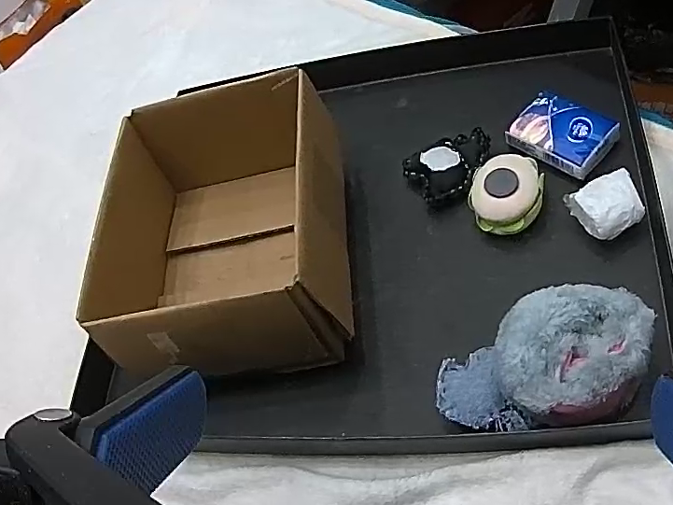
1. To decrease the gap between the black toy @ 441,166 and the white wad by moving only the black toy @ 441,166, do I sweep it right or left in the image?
Right
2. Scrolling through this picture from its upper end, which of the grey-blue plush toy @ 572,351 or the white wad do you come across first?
The white wad
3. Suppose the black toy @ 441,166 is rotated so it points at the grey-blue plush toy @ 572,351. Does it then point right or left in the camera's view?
Right
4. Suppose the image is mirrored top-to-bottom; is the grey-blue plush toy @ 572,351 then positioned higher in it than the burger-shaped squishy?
Yes
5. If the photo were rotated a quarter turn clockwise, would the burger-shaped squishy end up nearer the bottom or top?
Bottom
